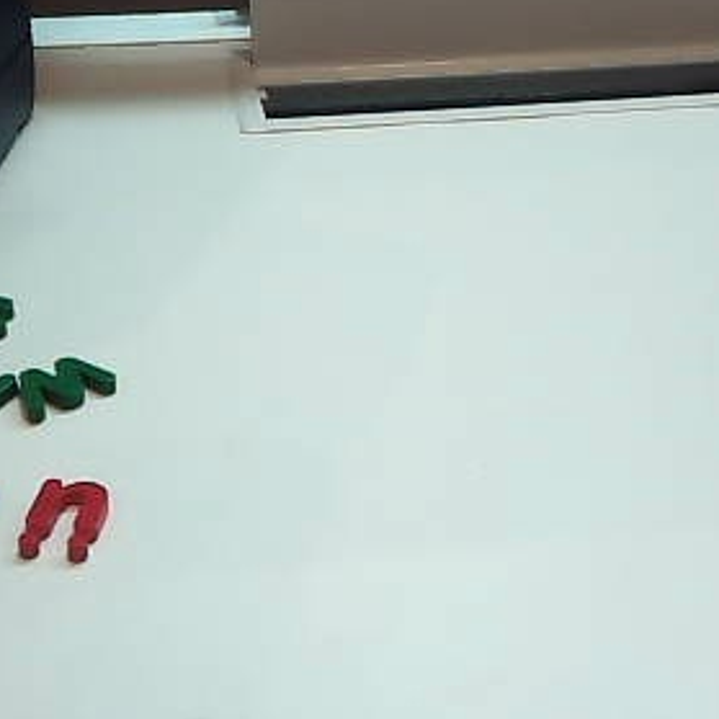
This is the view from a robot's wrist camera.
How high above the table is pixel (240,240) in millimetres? 0 mm.
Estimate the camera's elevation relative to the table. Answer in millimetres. 229 mm.
